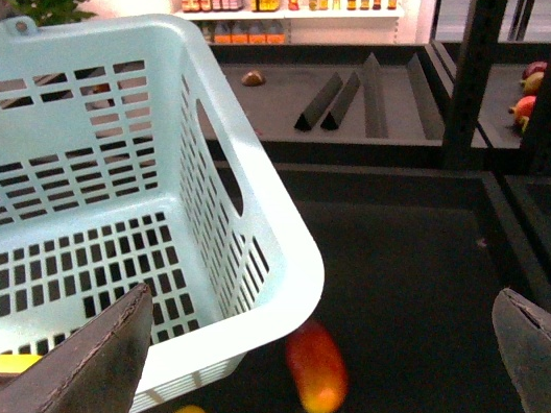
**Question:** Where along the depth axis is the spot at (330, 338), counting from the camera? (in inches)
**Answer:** 19.0

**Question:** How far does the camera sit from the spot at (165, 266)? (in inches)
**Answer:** 16.2

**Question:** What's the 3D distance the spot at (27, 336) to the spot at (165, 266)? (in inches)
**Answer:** 5.1

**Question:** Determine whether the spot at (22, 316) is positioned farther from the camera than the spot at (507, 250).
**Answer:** No

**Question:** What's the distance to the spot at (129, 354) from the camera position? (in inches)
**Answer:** 3.4

